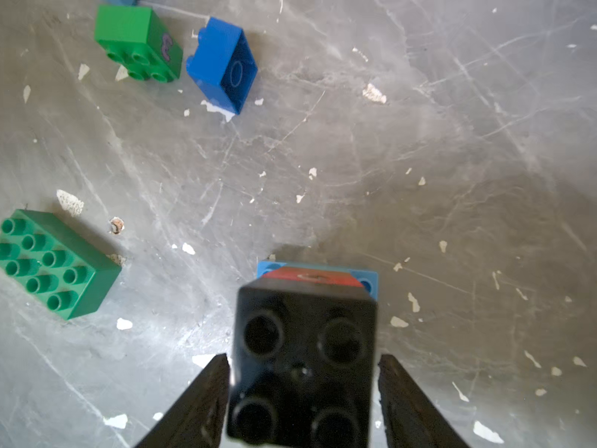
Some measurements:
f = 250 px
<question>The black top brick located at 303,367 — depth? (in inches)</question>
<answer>2.9 inches.</answer>
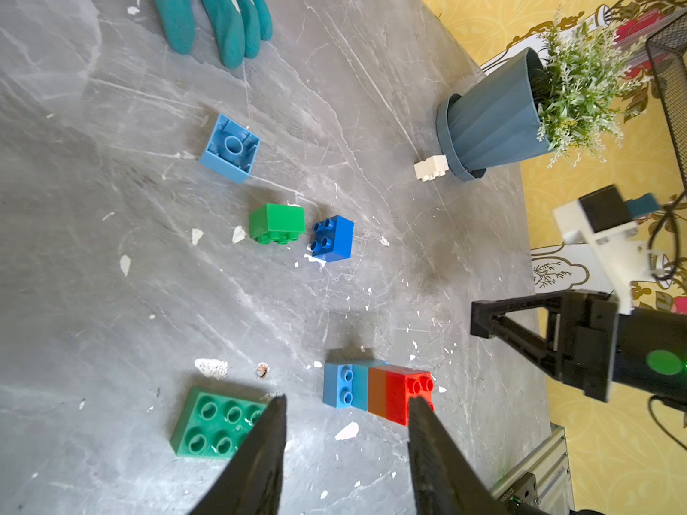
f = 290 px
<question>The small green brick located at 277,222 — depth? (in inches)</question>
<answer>8.2 inches.</answer>
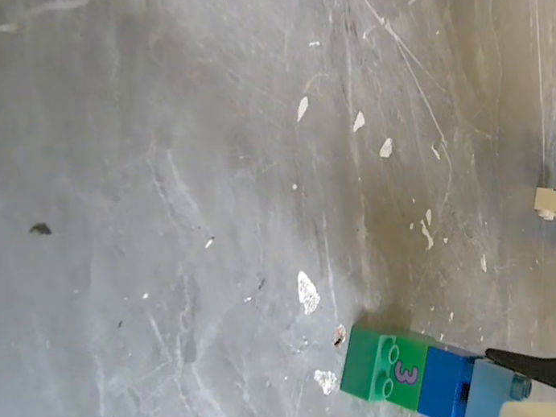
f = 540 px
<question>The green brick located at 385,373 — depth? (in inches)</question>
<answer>10.9 inches.</answer>
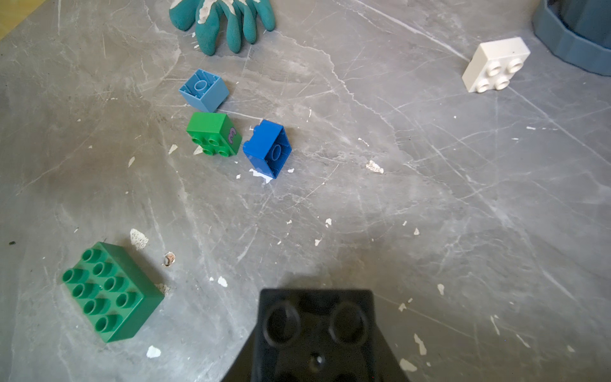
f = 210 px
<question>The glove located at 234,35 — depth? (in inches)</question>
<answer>9.8 inches.</answer>
